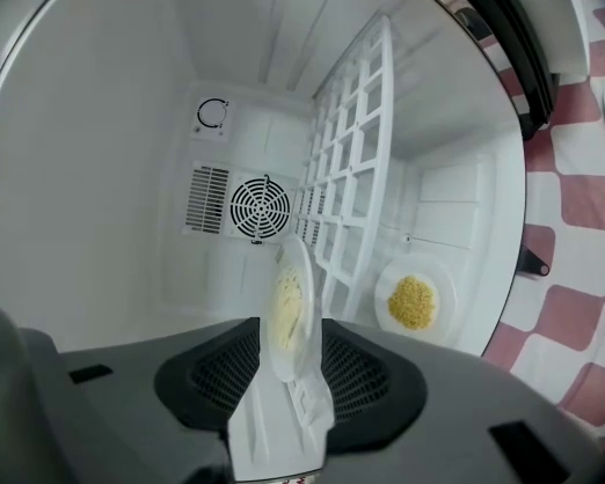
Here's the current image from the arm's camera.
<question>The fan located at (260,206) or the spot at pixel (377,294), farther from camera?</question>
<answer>the spot at pixel (377,294)</answer>
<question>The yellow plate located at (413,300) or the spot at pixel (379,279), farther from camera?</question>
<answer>the spot at pixel (379,279)</answer>
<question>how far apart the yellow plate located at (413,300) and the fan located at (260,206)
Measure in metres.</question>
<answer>0.268 metres</answer>
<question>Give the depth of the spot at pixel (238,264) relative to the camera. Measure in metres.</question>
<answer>0.237 metres</answer>
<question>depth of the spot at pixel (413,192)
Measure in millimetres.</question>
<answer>283 millimetres</answer>
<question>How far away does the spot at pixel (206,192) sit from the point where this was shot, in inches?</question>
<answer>8.1 inches</answer>
